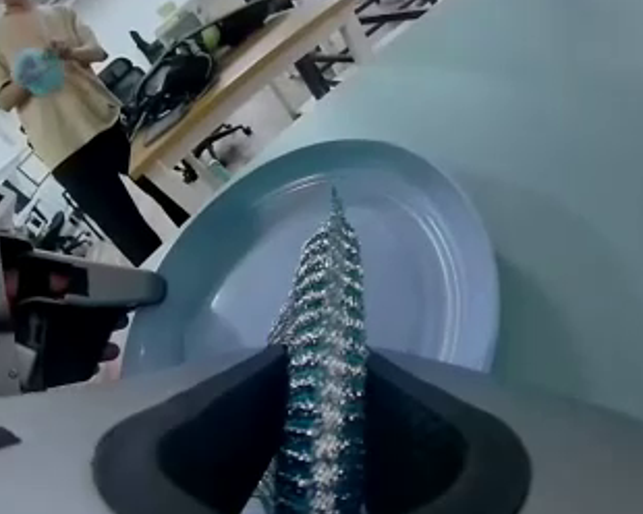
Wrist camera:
| viewer distance to the spot at (243, 92) | 72.8 cm |
| estimated depth of the spot at (241, 324) | 22.5 cm |
| depth reading for the spot at (218, 86) | 74.1 cm |
